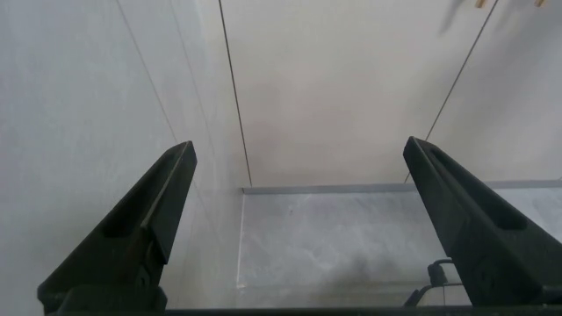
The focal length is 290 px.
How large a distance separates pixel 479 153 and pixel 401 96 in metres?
0.308

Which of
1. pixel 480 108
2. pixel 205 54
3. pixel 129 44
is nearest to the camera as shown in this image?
pixel 129 44

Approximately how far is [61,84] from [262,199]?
0.701m

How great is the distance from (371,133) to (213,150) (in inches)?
12.91

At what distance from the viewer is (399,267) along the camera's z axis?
693 mm

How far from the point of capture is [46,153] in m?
0.128

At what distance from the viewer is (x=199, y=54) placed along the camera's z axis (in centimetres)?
36.5

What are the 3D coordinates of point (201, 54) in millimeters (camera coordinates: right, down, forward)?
(-104, -139, 375)

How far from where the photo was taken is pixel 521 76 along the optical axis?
0.508m

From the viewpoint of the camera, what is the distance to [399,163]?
0.672 metres

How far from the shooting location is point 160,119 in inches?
9.55

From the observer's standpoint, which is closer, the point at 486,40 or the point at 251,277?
the point at 486,40

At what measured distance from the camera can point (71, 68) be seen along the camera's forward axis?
14.0 centimetres

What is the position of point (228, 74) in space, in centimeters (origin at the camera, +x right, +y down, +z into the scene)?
(-8.2, -13.6, 45.1)

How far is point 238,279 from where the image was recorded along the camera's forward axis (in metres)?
0.681

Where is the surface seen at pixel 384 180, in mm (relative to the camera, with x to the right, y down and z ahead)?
(261, 51, 716)

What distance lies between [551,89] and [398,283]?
0.505m

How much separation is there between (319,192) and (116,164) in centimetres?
69.4

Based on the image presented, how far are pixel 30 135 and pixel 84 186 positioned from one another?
43mm

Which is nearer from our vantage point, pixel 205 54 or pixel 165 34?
pixel 165 34

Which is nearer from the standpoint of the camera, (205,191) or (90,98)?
(90,98)

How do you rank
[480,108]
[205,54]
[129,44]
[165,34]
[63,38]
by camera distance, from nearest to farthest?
[63,38] → [129,44] → [165,34] → [205,54] → [480,108]

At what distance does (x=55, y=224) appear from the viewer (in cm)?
13.5
